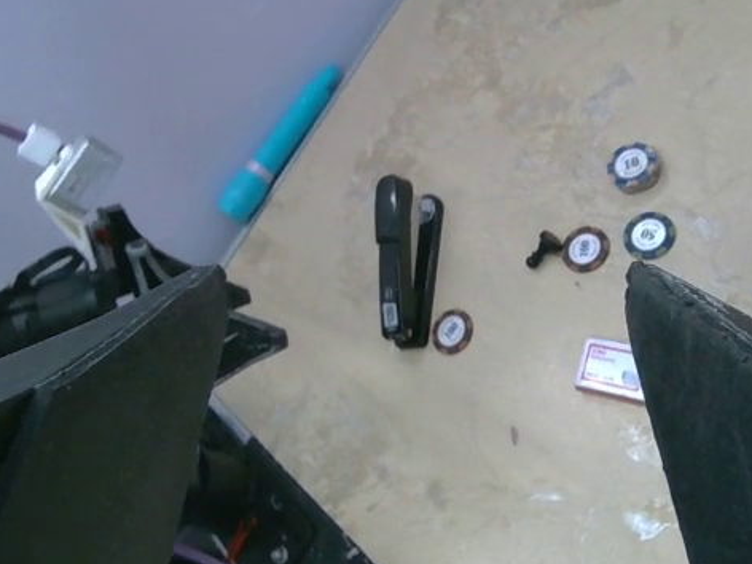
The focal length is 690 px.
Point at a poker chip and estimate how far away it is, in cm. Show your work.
Pixel: (652, 233)
Edges: (625, 235), (676, 235)
Size in pixels = 676 - 625 = 51 px
True size ≈ 3.8 cm
Depth = focal length * true size / size in pixels = 690 * 3.8 / 51 = 51.4 cm
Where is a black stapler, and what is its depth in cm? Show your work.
Pixel: (408, 222)
Edges: (409, 182), (409, 348)
Size in pixels = 348 - 182 = 166 px
True size ≈ 14.8 cm
Depth = focal length * true size / size in pixels = 690 * 14.8 / 166 = 61.5 cm
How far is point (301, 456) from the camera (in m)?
0.618
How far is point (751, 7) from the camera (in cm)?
58.3
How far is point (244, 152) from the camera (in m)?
0.863
